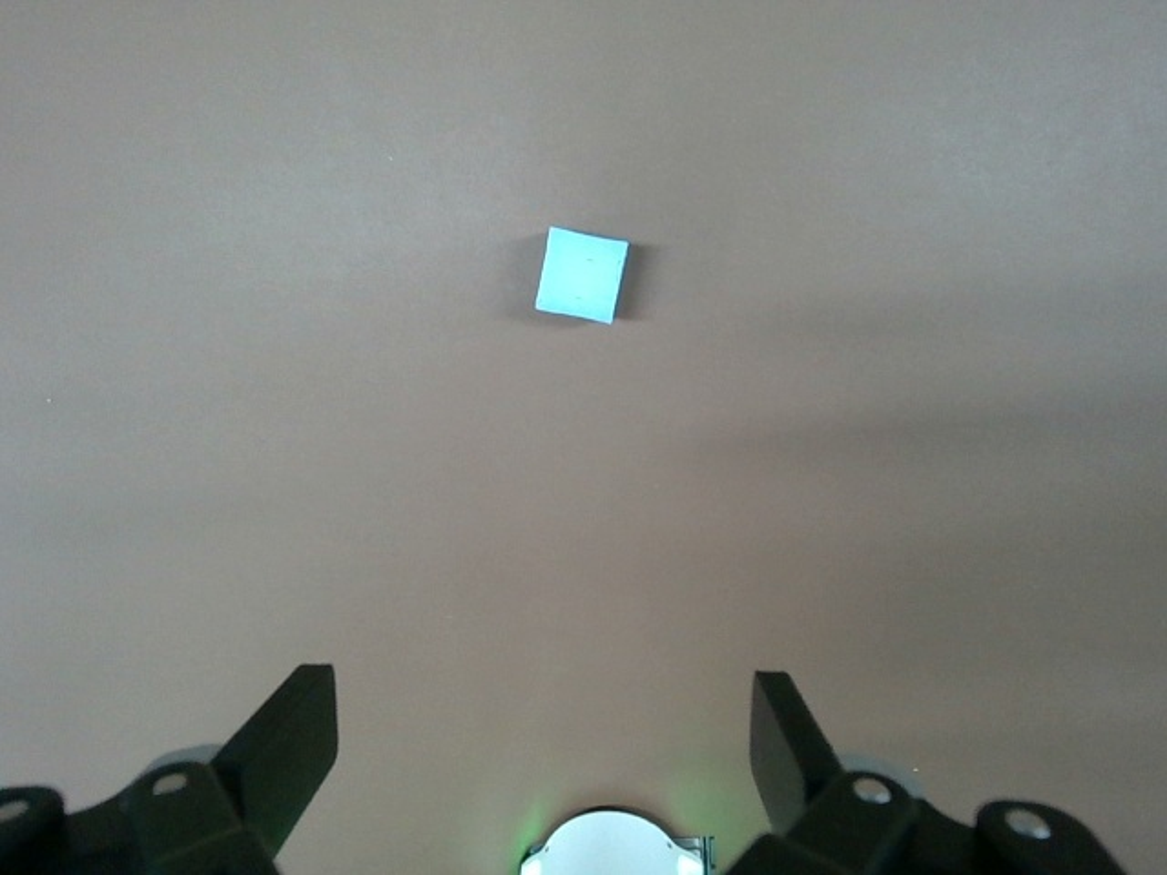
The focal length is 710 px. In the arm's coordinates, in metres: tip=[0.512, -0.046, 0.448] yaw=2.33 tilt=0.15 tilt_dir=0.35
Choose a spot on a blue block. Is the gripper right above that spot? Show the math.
Blue block: at (584, 277)
Where the gripper would land: (608, 399)
Offset right in the image ~ -0.015 m
Offset up in the image ~ 0.101 m
Image right, in the arm's axes = (cos(yaw), sin(yaw)) = (cos(2.33), sin(2.33)) = (-0.688, 0.725)
Image up, in the arm's axes = (-sin(yaw), cos(yaw)) = (-0.725, -0.688)
Move = offset right * image right + offset up * image up = -0.015 * (-0.688, 0.725) + 0.101 * (-0.725, -0.688) = (-0.063, -0.080) m
Goal = tip + move = (0.512, -0.046) + (-0.063, -0.080) = (0.449, -0.126) m
Distance to move = sqrt((-0.063)**2 + (-0.080)**2) = 0.102 m
Lined up (within 0.02 m)? 0.102 >= 0.02, so no
